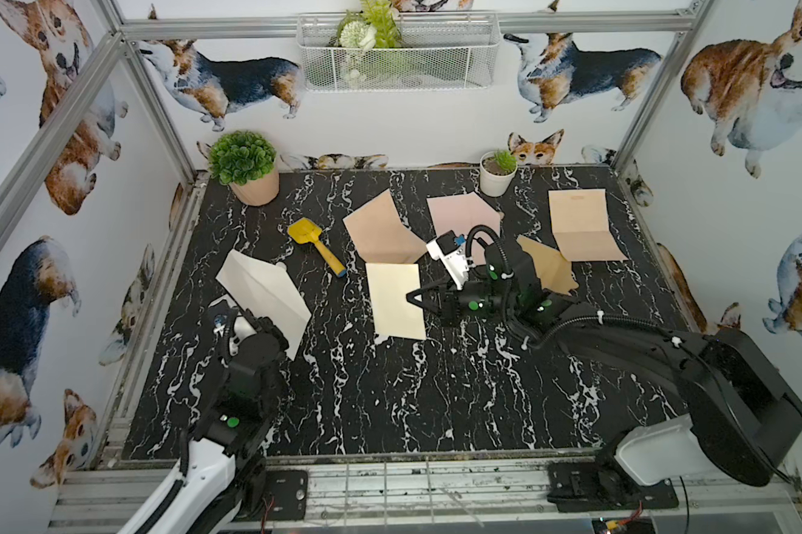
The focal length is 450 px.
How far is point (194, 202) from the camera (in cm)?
120.5
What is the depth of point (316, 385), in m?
0.874
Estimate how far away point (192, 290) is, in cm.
101.1
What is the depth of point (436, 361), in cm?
90.4
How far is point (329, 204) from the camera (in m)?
1.168
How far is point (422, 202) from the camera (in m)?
1.171
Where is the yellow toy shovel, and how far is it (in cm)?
(305, 230), 108.9 cm
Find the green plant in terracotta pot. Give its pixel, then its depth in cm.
(243, 161), 103.6 cm
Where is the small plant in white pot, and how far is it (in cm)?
(498, 167), 113.1 cm
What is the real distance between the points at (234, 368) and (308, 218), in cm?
55.8
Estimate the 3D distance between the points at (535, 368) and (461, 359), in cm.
14.5
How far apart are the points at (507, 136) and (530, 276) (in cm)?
62.9
